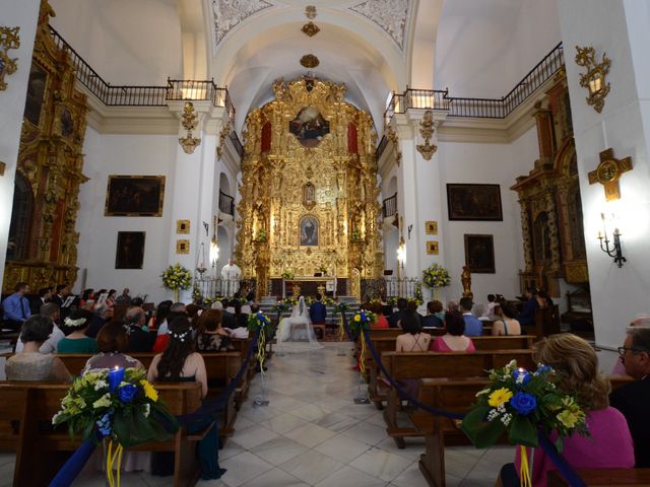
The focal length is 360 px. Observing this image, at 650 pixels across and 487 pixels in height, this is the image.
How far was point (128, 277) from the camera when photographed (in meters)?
12.7

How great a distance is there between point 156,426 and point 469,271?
11997 millimetres

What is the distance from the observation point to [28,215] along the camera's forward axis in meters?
9.80

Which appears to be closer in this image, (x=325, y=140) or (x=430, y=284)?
(x=430, y=284)

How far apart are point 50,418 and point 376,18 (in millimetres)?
15951

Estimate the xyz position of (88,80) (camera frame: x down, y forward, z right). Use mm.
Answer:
(-5884, 13148, -8523)

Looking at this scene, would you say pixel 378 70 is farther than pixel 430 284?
Yes

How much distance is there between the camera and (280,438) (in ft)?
12.4

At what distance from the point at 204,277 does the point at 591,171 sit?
11.0m

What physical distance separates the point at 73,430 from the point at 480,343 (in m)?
4.61

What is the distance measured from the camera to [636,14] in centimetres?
529

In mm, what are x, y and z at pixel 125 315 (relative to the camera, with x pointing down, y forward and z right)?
(957, 4867, -2666)

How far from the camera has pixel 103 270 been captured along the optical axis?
41.7 ft

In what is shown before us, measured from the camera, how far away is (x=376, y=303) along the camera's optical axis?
26.5 feet

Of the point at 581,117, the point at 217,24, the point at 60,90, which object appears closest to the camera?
the point at 581,117

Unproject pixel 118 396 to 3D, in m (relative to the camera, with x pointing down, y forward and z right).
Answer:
(0.73, 1.75, -0.99)

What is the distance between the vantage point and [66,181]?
36.6ft

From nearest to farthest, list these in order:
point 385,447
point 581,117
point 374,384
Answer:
point 385,447
point 374,384
point 581,117

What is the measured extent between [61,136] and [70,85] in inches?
68.8

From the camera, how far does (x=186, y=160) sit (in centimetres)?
1277

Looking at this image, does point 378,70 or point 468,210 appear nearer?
point 468,210

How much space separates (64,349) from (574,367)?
14.6 feet

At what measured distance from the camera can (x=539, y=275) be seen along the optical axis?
1169 cm
